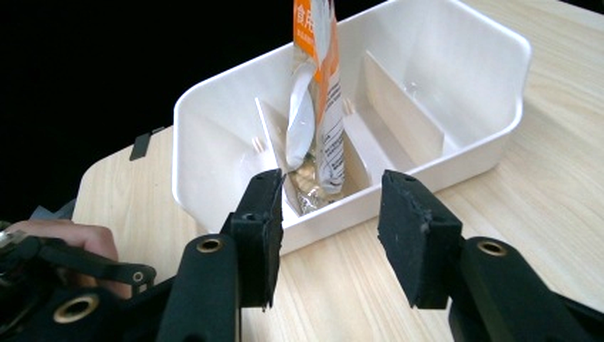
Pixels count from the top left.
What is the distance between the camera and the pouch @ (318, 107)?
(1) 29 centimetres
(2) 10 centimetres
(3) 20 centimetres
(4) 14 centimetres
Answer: 3
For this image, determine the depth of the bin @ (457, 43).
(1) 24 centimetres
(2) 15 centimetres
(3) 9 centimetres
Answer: 1
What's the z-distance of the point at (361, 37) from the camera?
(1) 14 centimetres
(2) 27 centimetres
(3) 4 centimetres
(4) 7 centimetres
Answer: 2
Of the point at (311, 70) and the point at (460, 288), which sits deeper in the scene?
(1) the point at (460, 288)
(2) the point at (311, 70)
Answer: 2
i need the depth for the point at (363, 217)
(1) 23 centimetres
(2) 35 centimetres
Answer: 1
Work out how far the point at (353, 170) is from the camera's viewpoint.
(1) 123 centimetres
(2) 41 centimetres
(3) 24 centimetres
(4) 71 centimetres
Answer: 3
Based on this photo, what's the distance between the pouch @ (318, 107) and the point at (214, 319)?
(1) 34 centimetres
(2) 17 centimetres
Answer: 2
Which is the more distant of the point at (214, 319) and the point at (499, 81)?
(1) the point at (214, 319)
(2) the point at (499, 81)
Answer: 2
